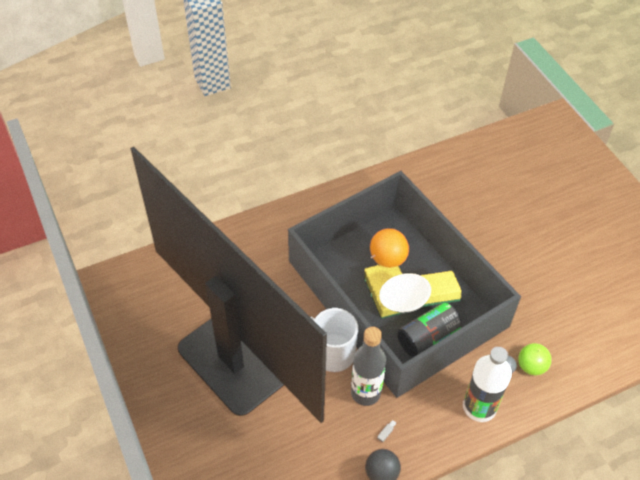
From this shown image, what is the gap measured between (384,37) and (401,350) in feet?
6.86

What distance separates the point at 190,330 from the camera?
1788mm

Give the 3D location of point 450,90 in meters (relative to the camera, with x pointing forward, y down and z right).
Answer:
(3.368, -0.592, 0.516)

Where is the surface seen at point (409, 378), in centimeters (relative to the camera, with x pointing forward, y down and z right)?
(166.0, 27.0, 17.5)

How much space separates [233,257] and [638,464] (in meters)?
1.62

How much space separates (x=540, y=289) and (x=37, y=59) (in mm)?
2426

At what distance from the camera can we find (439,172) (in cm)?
205.6

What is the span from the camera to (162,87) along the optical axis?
11.029ft

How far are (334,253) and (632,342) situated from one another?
66.0cm

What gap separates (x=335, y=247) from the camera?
191.6cm

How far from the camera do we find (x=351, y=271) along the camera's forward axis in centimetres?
187.7

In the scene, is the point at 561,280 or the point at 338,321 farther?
the point at 561,280

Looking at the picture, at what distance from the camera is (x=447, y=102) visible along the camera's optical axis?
3.33 meters

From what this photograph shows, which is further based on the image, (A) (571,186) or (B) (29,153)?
(A) (571,186)

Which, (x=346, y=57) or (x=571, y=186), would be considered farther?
(x=346, y=57)

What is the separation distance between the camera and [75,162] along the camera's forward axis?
312.3 centimetres

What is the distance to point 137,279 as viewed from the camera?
1.86m
